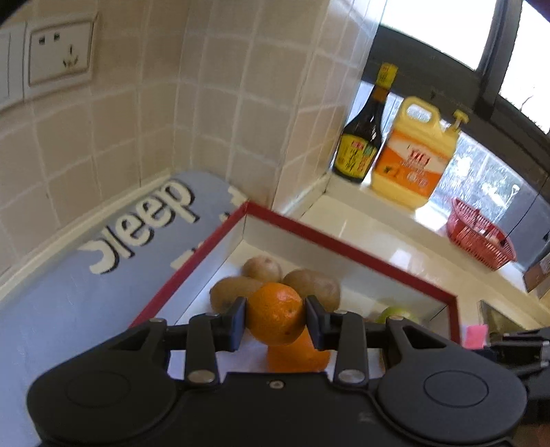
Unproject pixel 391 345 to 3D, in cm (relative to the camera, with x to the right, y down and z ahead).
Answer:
(4.2, 3.9, 8.2)

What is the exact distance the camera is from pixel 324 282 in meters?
0.26

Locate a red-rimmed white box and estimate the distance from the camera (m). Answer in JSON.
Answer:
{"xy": [347, 246], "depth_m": 0.289}

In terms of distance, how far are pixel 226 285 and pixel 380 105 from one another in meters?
0.45

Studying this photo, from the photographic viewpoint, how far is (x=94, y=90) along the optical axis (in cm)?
19.8

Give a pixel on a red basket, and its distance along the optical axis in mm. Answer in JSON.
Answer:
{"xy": [481, 237], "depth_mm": 410}

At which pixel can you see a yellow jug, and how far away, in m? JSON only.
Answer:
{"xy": [416, 155], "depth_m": 0.434}

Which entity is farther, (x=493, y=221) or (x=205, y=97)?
(x=493, y=221)

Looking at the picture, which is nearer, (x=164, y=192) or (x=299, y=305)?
(x=299, y=305)

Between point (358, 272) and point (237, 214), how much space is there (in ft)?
0.53

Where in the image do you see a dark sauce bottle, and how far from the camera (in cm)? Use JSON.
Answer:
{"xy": [364, 134], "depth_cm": 46.1}

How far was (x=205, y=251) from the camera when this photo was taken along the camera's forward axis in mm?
249

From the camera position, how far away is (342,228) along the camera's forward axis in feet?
1.54

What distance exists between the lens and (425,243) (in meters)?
0.50

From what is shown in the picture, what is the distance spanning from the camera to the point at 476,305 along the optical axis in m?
0.40

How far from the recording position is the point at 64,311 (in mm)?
200

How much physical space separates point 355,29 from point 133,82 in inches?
12.24

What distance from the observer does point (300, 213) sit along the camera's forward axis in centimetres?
45.2

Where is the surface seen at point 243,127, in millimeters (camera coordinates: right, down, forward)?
(-40, -143, 305)

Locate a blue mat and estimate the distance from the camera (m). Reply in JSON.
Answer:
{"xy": [86, 292], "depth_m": 0.226}

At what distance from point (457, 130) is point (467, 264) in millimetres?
295
